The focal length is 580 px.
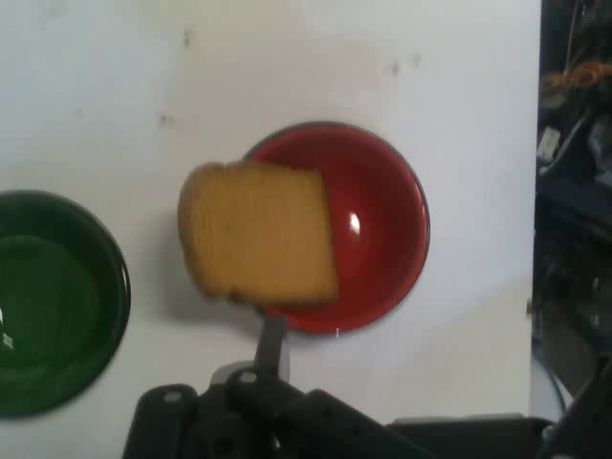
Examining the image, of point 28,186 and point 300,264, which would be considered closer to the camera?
point 300,264

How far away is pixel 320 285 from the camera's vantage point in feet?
1.403

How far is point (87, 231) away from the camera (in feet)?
1.454

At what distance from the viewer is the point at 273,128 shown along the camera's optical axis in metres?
0.478

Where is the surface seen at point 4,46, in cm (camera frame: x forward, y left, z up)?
(47.0, 24.4, 14.7)

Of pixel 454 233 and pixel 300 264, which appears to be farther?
pixel 454 233

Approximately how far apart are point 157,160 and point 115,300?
11.6cm

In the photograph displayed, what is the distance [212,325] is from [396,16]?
0.300 metres

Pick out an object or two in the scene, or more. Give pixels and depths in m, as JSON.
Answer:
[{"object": "green bowl", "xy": [48, 301], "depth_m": 0.448}, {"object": "plate", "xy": [382, 220], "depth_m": 0.472}, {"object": "toast", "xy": [259, 244], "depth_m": 0.402}]

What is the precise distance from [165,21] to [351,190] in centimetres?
20.7

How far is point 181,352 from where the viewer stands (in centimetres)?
45.6

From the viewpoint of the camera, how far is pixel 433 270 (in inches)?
18.79

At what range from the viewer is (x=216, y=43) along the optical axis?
481 millimetres

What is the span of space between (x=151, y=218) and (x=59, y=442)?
0.601 feet

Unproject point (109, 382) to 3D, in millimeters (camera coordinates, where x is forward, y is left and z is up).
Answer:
(450, 152, -119)

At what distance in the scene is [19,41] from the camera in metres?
0.471

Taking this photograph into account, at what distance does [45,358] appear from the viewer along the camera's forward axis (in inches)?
17.45
